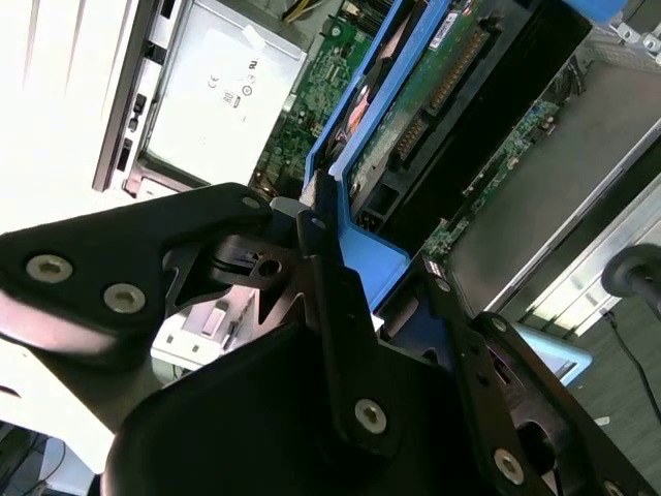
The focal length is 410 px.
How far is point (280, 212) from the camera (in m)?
0.12
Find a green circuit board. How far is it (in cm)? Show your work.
Location: (345, 45)
Edges: (272, 183), (353, 26)
Apparent size = sqrt((353 - 272)**2 + (183 - 26)**2) = 177 px
Actual size ~ 17.4 cm
Distance from the camera = focal length * actual size / apparent size = 410 * 17.4 / 177 = 40.3 cm
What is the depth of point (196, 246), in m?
0.09
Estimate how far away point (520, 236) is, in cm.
37.1
